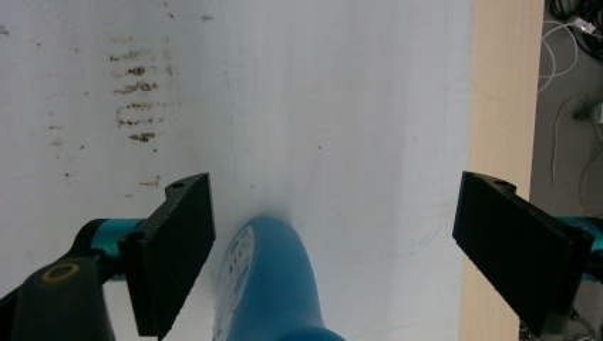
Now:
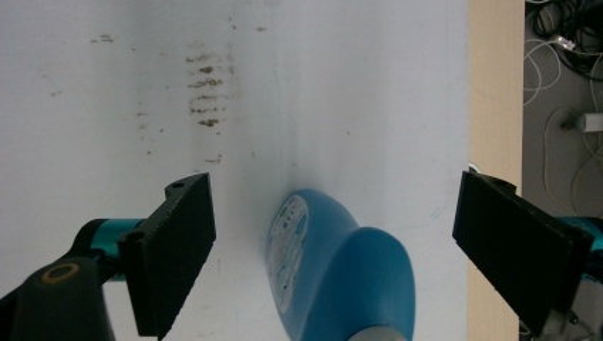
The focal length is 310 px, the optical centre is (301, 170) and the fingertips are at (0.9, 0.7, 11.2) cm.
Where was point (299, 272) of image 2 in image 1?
out of view
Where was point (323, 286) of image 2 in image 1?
out of view
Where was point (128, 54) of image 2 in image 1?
[31, 51]
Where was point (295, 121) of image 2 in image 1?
[251, 134]
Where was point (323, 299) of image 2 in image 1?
out of view
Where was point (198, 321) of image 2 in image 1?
out of view
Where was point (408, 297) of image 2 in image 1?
out of view
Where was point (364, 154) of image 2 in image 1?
[339, 172]
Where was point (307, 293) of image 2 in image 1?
out of view
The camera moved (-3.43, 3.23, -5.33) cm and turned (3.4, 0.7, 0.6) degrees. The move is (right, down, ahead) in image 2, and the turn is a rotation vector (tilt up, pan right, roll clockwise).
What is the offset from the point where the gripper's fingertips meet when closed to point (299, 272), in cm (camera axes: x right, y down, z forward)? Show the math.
In image 1: out of view, so can't triangulate
Estimated depth: about 18.4 cm
Right of the camera = (x - centre x) * depth / focal length = (299 - 301) * 18.4 / 310 = -0.1 cm
Down from the camera = (y - centre y) * depth / focal length = (272 - 170) * 18.4 / 310 = 6.1 cm
From the fingertips = (right, down, depth) - fingertips = (-0.1, 6.1, 18.4) - (0.9, 0.7, 11.2) = (-1.0, 5.4, 7.2) cm
Is that point where the fingertips would close? no
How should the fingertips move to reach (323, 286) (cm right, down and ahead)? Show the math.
In image 1: out of view, so can't triangulate
Estimated depth: about 14.3 cm
Right of the camera = (x - centre x) * depth / focal length = (323 - 301) * 14.3 / 310 = 1.0 cm
Down from the camera = (y - centre y) * depth / focal length = (286 - 170) * 14.3 / 310 = 5.4 cm
From the fingertips = (right, down, depth) - fingertips = (1.0, 5.4, 14.3) - (0.9, 0.7, 11.2) = (0.1, 4.7, 3.1) cm
Is that point where the fingertips would close? no
